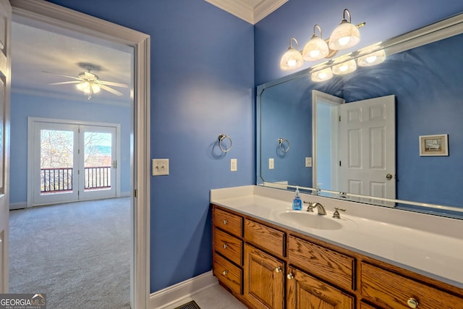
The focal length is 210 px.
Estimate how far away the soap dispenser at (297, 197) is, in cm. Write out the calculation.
Opposite edges: (297, 187), (296, 210)
Real size: about 18.0 cm
Size in the image = sqrt((297 - 296)^2 + (210 - 187)^2) = 23 px
Distance = focal length * real size / size in the image = 210 * 18.0 / 23 = 164.3 cm
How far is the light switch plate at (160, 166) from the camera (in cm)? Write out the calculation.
Opposite edges: (160, 158), (160, 175)
Real size: about 13.6 cm
Size in the image = 175 - 158 = 17 px
Distance = focal length * real size / size in the image = 210 * 13.6 / 17 = 168.0 cm
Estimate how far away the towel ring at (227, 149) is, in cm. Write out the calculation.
Opposite edges: (225, 134), (225, 153)
Real size: about 17.9 cm
Size in the image = 153 - 134 = 19 px
Distance = focal length * real size / size in the image = 210 * 17.9 / 19 = 197.8 cm
